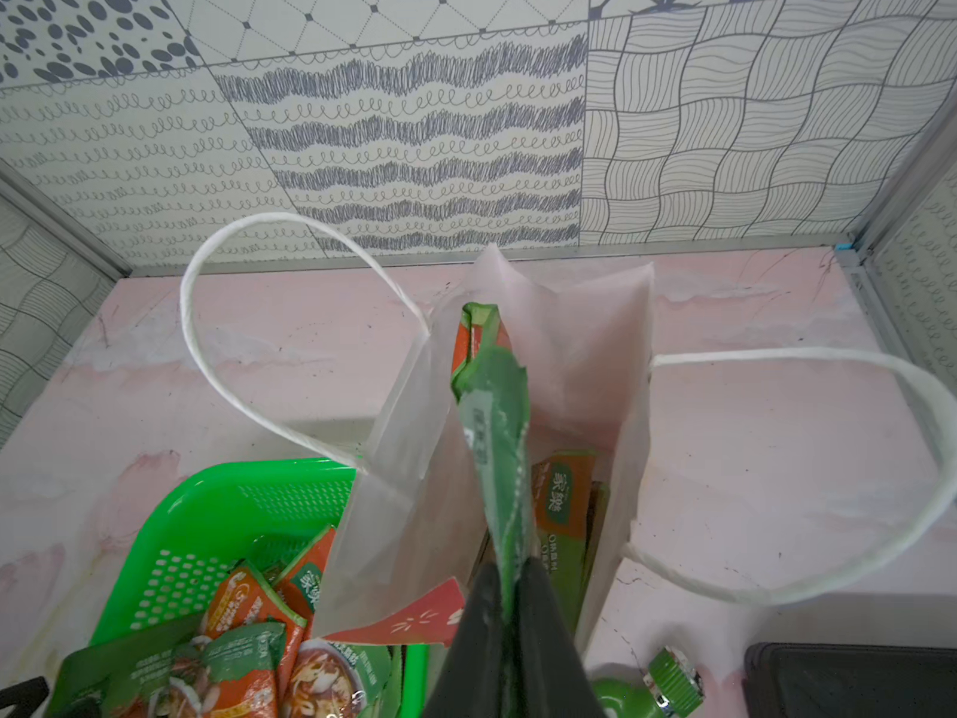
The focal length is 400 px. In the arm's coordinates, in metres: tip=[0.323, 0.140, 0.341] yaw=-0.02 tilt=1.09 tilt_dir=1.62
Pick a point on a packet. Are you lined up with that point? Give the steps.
Packet: at (222, 681)
Where the gripper would land if lowered straight down: (508, 580)
Error right in the image ≈ -0.249 m
Error up in the image ≈ -0.029 m
Image right, in the arm's axes = (cos(yaw), sin(yaw)) = (cos(-0.02), sin(-0.02)) = (1.000, -0.020)
Image up, in the arm's axes = (-sin(yaw), cos(yaw)) = (0.020, 1.000)
Move = error right × image right + error up × image up = -0.249 × (1.000, -0.020) + (-0.029) × (0.020, 1.000) = (-0.250, -0.024) m
Goal = tip + move = (0.323, 0.140) + (-0.250, -0.024) = (0.073, 0.116) m
Distance to move = √((-0.250)² + (-0.024)²) = 0.251 m
Lined up (within 0.02 m)? 0.251 ≥ 0.02, so no
